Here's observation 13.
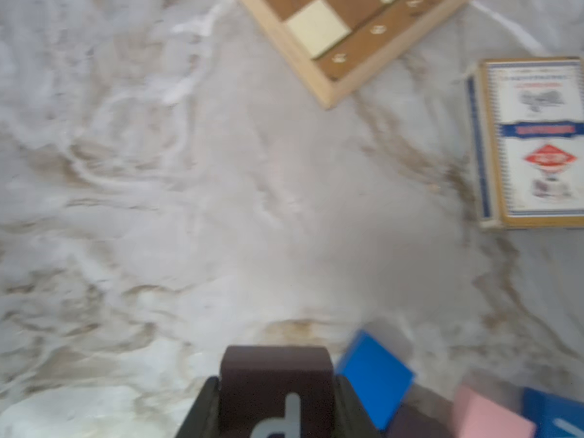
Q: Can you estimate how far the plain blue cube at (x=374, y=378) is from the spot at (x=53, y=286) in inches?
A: About 7.1 inches.
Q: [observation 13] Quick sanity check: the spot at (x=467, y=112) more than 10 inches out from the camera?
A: no
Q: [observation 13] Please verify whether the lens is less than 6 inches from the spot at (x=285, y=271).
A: no
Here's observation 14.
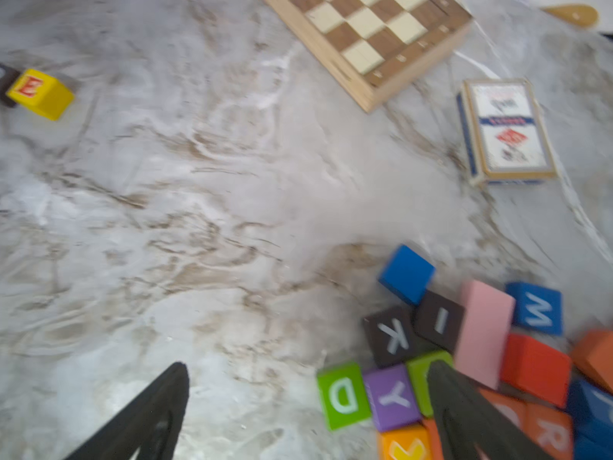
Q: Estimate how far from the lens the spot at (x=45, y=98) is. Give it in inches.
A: Its depth is about 8.7 inches.
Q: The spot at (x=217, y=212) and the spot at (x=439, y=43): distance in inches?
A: 9.2 inches
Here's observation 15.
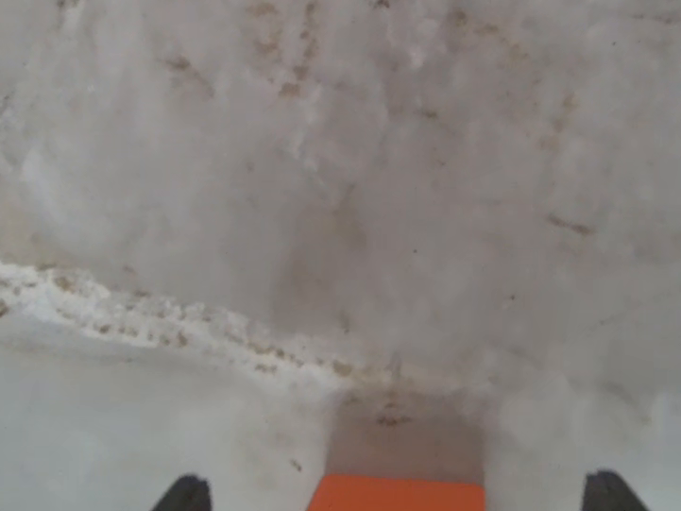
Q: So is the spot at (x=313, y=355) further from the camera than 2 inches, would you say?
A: yes
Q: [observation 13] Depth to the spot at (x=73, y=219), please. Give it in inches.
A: That's 7.3 inches.
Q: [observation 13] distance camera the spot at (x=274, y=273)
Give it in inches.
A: It's about 7.2 inches away.
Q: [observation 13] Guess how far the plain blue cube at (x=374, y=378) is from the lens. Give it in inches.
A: Roughly 6.3 inches from the viewpoint.
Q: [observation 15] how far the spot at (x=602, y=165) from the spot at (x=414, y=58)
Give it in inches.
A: 1.5 inches or so.
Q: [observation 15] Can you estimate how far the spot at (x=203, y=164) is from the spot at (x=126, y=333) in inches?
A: roughly 1.3 inches
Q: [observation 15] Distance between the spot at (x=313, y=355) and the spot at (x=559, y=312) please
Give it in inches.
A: They're about 1.8 inches apart.
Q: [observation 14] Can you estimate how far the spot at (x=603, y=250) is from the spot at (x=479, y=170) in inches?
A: My estimate is 4.6 inches.
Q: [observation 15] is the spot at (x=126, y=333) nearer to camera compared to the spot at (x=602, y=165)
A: no
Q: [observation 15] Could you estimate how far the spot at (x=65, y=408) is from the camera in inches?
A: It's roughly 5.3 inches from the lens.
